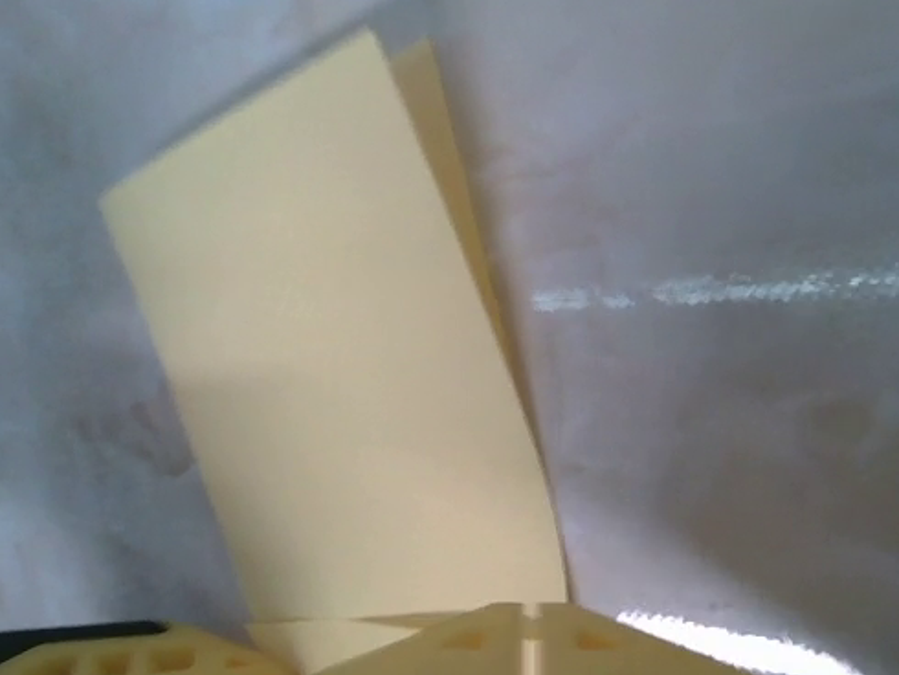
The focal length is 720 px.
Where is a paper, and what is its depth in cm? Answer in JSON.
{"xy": [305, 283], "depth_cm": 13.9}
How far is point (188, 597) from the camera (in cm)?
18.8
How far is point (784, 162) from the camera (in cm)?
8.7
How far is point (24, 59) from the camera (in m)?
0.185
